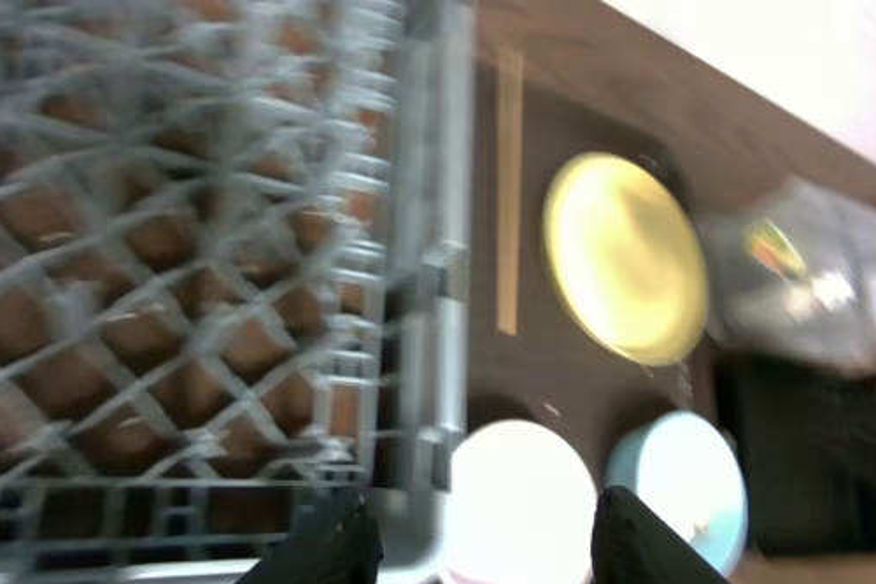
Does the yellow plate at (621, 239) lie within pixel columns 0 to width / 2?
no
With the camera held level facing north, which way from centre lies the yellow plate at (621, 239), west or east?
east
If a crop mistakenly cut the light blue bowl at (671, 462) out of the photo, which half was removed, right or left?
right
